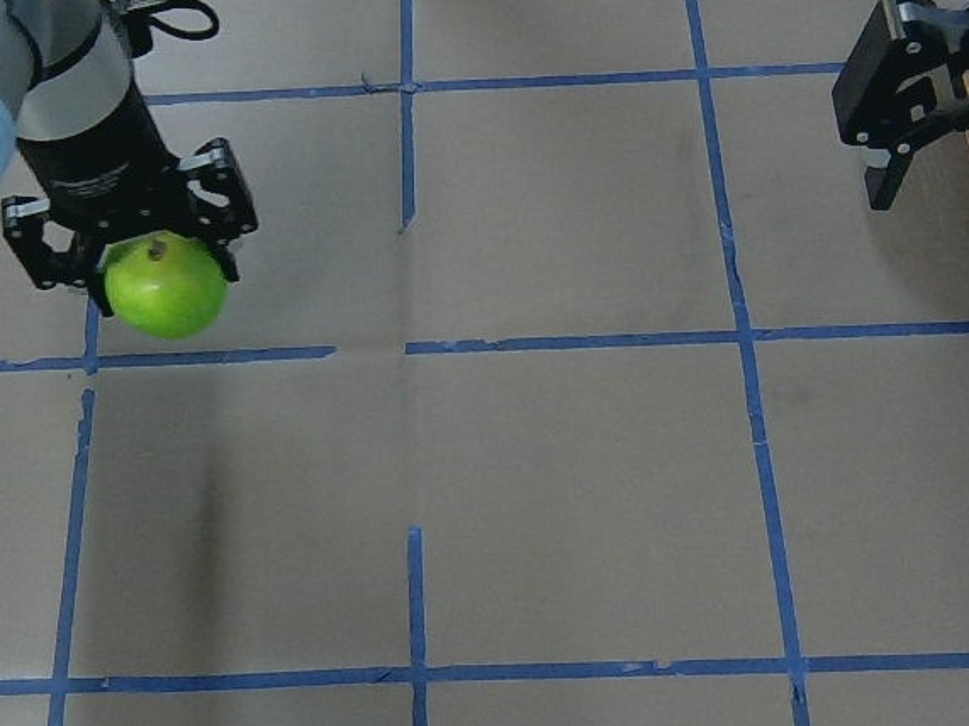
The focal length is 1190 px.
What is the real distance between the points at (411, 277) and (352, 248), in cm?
5.4
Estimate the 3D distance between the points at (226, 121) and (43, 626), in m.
0.430
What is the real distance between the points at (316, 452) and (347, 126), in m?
0.286
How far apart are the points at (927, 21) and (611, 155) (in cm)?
50.8
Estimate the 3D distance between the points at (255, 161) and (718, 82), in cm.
38.2
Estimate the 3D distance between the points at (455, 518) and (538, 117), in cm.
34.1
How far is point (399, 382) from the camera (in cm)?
87.0
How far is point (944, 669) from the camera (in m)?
0.768
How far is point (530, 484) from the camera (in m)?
0.834
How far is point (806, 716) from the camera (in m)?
0.763
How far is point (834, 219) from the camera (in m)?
0.908
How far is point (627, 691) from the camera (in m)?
0.772
